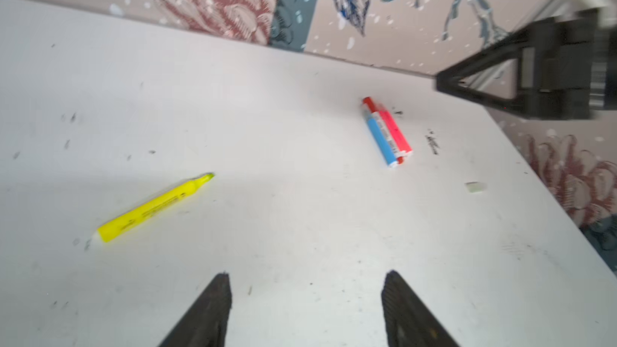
1. Measured horizontally, which side edge of the photo is a longer distance from the yellow pen at (124, 222): left or right?
right
2. If the blue pen at (373, 125) were pushed toward the right edge of the photo, would it get horizontally farther from the yellow pen at (124, 222)?
yes
3. Scanning the photo bottom row first and moving up, which gets encountered later, the blue pen at (373, 125) or the yellow pen at (124, 222)?
the blue pen
